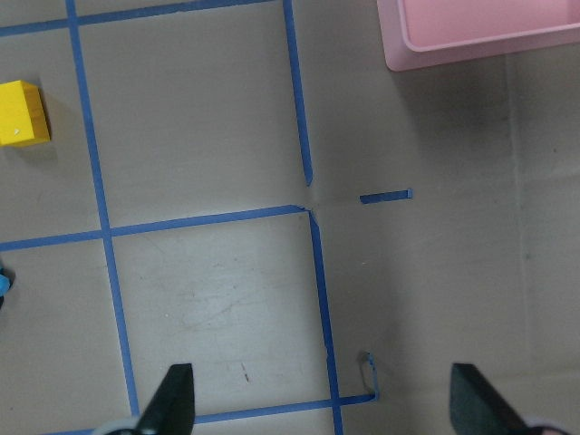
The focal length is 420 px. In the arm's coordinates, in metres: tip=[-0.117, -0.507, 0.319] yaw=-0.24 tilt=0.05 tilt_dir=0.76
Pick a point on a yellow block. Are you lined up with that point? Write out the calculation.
Yellow block: pixel (24, 114)
Where the gripper would land: (298, 247)
Gap right in the picture ~ -0.289 m
Gap up in the picture ~ 0.154 m
Picture right, in the arm's axes = (cos(yaw), sin(yaw)) = (cos(-0.24), sin(-0.24)) = (0.971, -0.238)
Picture up, in the arm's axes = (-sin(yaw), cos(yaw)) = (0.238, 0.971)
Move = gap right * picture right + gap up * picture up = -0.289 * (0.971, -0.238) + 0.154 * (0.238, 0.971) = (-0.244, 0.218) m
Target = tip + move = (-0.117, -0.507) + (-0.244, 0.218) = (-0.361, -0.289) m
Length of the move = sqrt((-0.244)**2 + 0.218**2) = 0.327 m
Lined up (within 0.02 m)? 0.327 >= 0.02, so no
